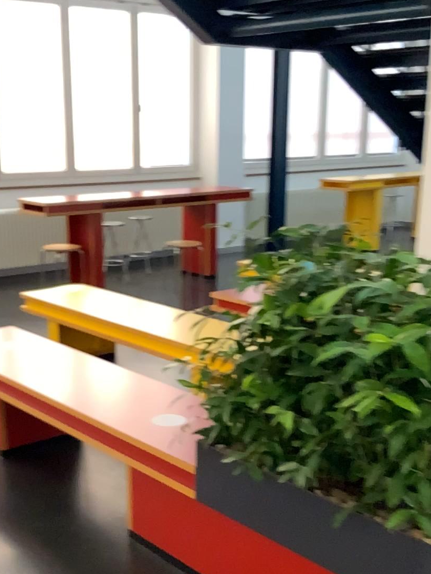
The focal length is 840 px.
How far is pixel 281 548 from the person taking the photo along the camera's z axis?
8.27ft

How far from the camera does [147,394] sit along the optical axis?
3.51m

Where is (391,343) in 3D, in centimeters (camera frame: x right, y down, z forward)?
(44, 14, 210)

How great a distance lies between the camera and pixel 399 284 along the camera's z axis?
233 cm

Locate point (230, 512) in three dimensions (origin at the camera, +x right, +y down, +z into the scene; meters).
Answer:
(0.05, 0.74, 2.71)

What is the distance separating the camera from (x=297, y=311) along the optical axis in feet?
7.98

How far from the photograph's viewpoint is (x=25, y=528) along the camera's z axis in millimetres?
3265

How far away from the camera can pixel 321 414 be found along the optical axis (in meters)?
2.39

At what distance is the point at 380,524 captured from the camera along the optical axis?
2219 mm

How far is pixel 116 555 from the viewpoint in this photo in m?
3.07

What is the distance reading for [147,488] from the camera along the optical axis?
3047 mm

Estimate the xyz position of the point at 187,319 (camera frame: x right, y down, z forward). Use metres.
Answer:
(-0.17, 0.19, 4.93)
